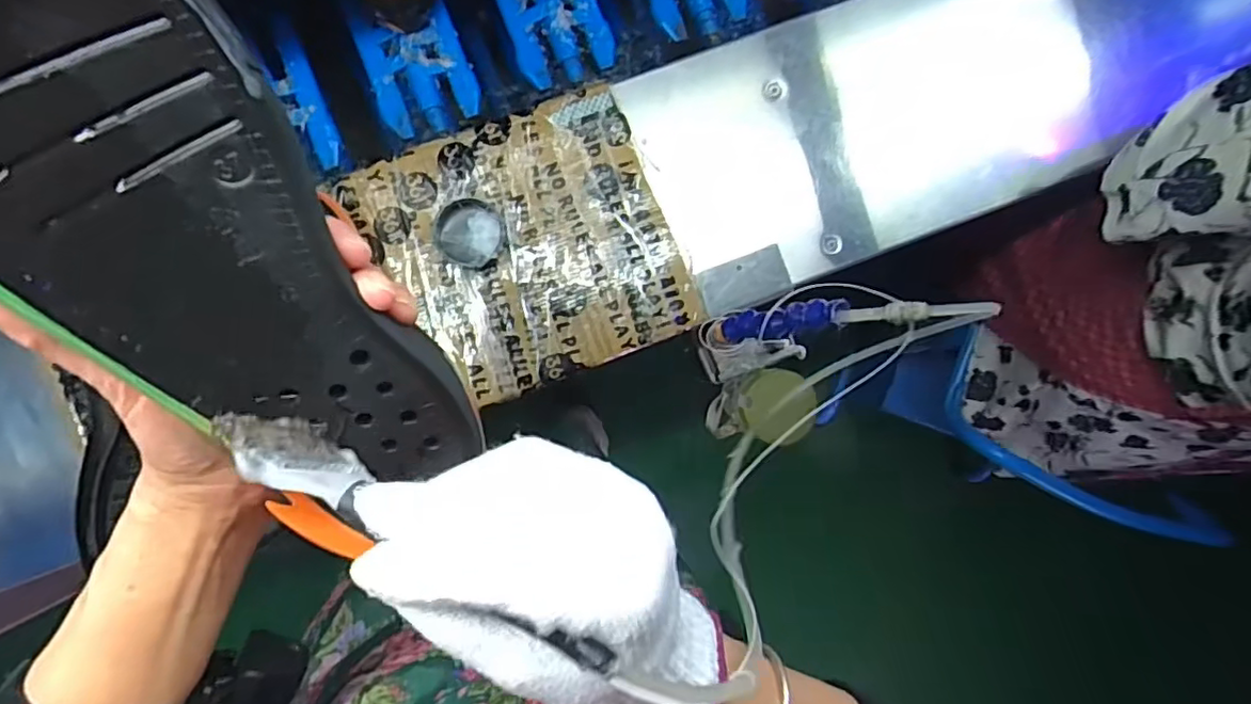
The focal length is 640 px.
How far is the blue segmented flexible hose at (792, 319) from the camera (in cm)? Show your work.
Edge pixels: (720, 330), (849, 308)
True size ≈ 10.8 cm
Size in the image = √((849 - 720)² + (330 - 308)²) = 131 px
Distance from the camera = focal length · true size / size in the image = 640 · 10.8 / 131 = 52.8 cm
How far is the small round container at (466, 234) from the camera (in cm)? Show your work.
Edge pixels: (433, 234), (507, 234)
True size ≈ 6.7 cm
Size in the image = 507 - 433 = 74 px
Distance from the camera = focal length · true size / size in the image = 640 · 6.7 / 74 = 57.9 cm
